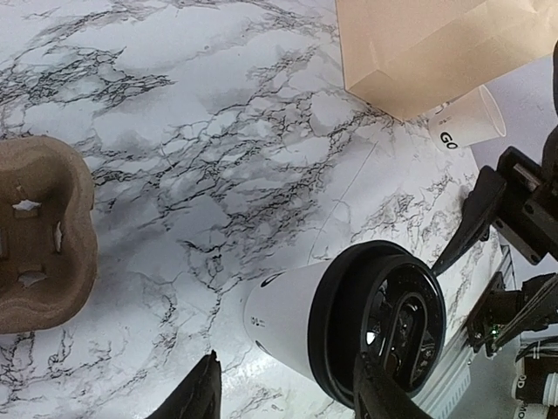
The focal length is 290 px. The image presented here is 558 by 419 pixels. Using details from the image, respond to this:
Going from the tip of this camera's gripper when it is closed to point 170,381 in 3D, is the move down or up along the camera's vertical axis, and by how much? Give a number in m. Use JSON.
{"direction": "down", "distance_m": 0.062}

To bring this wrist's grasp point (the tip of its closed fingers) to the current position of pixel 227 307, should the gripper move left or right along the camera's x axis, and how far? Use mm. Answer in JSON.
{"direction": "left", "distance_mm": 43}

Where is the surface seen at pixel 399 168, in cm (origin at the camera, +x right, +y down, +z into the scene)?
(14.7, -6.0, 35.3)

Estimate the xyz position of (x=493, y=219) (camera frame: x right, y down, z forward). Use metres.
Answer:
(0.159, 0.003, 0.185)

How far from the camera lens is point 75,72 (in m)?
0.175

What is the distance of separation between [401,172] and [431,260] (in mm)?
122

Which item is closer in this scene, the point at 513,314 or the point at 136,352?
the point at 136,352

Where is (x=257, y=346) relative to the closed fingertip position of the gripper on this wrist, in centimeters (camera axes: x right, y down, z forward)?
(-2.2, 4.7, 11.7)

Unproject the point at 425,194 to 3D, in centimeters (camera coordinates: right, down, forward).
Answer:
(19.6, -2.9, 37.5)

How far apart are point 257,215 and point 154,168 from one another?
88 millimetres

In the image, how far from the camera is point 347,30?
0.343m

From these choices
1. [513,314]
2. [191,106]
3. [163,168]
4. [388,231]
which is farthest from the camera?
[513,314]

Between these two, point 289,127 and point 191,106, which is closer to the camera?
point 191,106

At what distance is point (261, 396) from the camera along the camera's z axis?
202 millimetres

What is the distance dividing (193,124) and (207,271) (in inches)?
4.55

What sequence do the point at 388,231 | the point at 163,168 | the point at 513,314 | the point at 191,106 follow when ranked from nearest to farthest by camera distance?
the point at 163,168 < the point at 191,106 < the point at 388,231 < the point at 513,314

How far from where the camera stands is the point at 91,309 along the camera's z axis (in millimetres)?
157

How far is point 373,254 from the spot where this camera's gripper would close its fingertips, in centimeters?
6.6

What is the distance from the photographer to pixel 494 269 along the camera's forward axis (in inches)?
18.91

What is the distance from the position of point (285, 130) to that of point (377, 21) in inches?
7.65

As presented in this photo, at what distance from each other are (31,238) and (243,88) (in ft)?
0.704

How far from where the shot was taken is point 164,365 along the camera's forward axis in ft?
0.566

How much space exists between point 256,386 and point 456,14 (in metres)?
0.369

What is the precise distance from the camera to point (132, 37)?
204 mm

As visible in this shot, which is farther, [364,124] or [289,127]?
[364,124]

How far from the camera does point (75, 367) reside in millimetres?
141

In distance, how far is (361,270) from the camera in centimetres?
12.2
